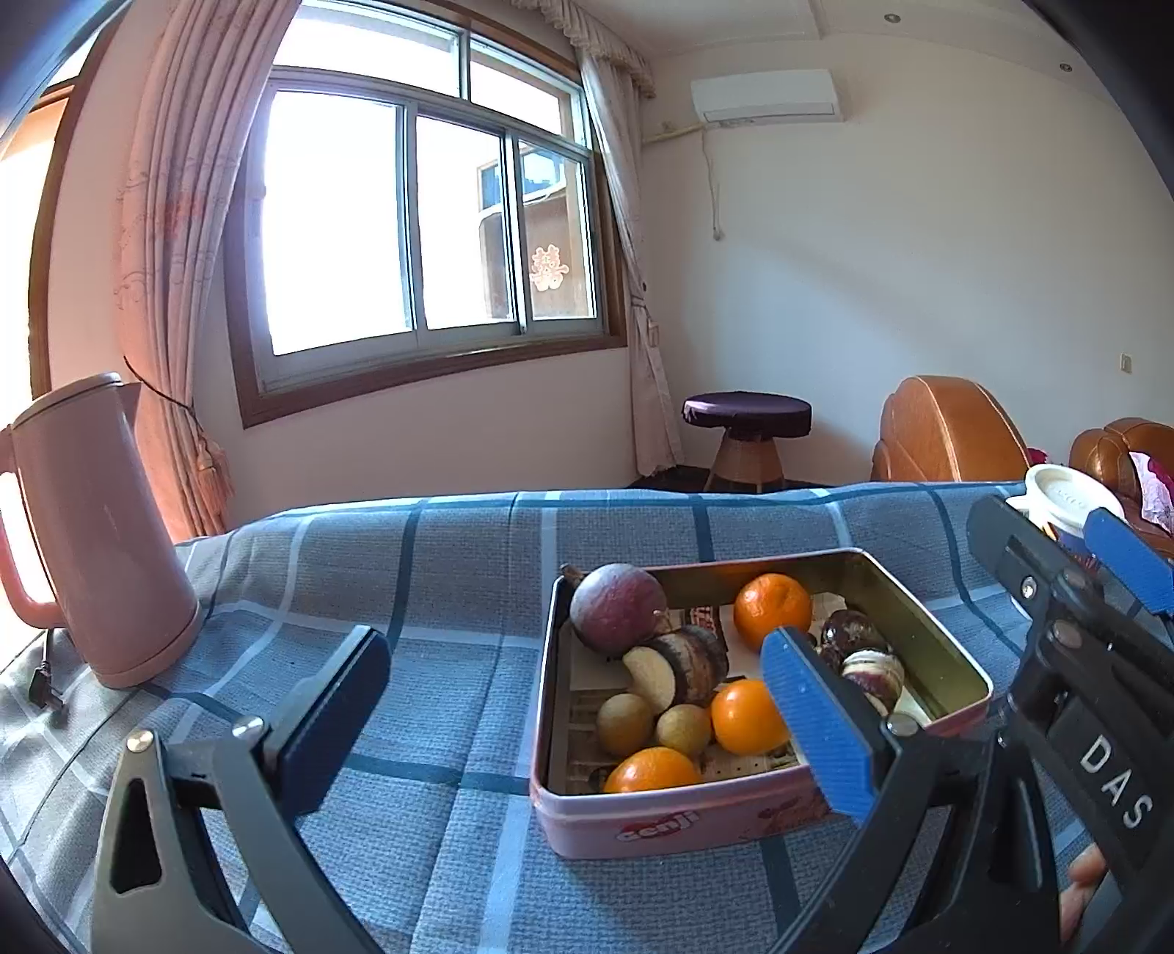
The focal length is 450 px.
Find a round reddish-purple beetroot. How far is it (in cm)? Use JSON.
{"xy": [617, 604], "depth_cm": 21.2}
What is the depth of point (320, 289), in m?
1.029
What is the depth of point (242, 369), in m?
0.820
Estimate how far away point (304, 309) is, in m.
1.004
